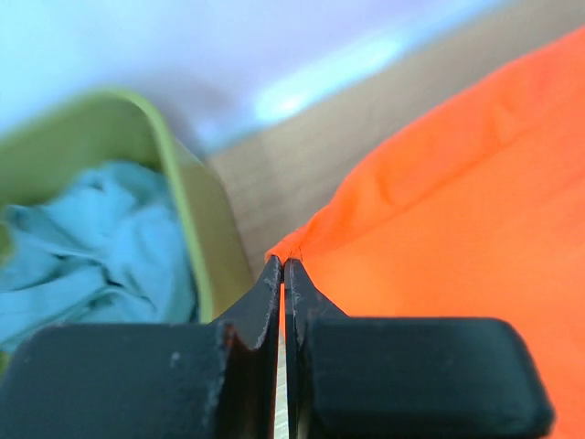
Of the spot at pixel <258, 174> and the spot at pixel <298, 32>, which one is farther from the camera? Reply in plain English. Comparing the spot at pixel <258, 174> and the spot at pixel <298, 32>, the more distant object is the spot at pixel <258, 174>.
What is the direct line distance between the blue-grey shirt seen at <82, 238> and the spot at pixel <319, 112>, in inches? Reply in plain English. The vector from the blue-grey shirt seen at <82, 238> to the spot at pixel <319, 112> has a length of 13 inches.
Say how much deeper the spot at pixel <507, 27> sits than the spot at pixel <107, 136>. Measure in inches. Reply in plain English. How much farther the spot at pixel <507, 27> is than the spot at pixel <107, 136> from the camera: 3 inches.
How far back from the lens is the blue-grey shirt seen at <82, 238>, in inches? Reply in plain English. Looking through the camera, the blue-grey shirt seen at <82, 238> is about 16 inches away.
What distance is the spot at pixel <319, 112> from the camera at, in inches? Reply in plain English. The depth of the spot at pixel <319, 112> is 19 inches.
Under 10 inches from the camera, the spot at pixel <176, 130>? Write 1 for yes and 0 for no. 0
